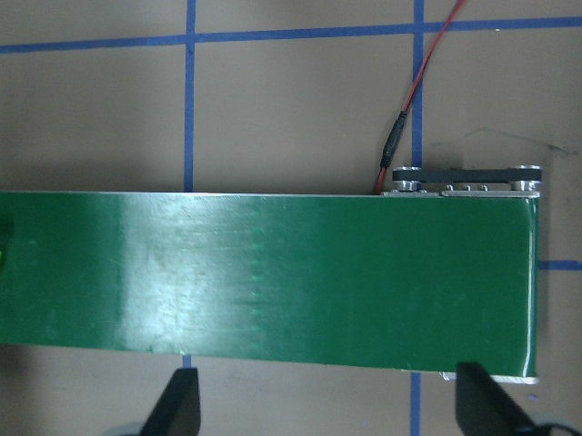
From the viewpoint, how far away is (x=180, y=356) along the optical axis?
458 millimetres

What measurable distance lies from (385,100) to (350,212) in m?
0.134

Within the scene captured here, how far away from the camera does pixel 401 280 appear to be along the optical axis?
1.193 feet

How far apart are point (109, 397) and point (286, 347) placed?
0.237 m

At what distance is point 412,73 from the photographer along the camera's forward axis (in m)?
0.421

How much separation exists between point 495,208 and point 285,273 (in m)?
0.187

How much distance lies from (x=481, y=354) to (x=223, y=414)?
273 mm

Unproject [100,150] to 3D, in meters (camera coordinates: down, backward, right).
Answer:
(-0.074, -0.464, -0.214)

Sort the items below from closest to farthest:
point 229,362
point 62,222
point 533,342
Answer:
point 533,342 < point 62,222 < point 229,362

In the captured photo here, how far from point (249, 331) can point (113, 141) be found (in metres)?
0.259

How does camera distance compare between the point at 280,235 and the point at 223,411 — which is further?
the point at 223,411

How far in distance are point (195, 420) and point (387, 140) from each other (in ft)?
1.109

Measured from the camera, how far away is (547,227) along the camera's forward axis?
1.341 feet

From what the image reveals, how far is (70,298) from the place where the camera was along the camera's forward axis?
0.404m

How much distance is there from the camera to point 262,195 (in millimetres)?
379

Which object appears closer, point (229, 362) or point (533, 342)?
point (533, 342)

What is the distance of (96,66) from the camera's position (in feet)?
1.516

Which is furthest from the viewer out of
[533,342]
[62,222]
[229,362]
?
[229,362]

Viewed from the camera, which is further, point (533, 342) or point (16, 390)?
point (16, 390)

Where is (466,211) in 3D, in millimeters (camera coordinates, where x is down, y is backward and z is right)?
(-5, -354, 145)

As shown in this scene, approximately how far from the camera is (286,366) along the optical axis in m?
0.444

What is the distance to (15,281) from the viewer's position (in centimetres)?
41.1

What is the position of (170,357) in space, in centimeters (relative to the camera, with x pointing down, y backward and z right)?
(15.3, -45.9, -13.6)
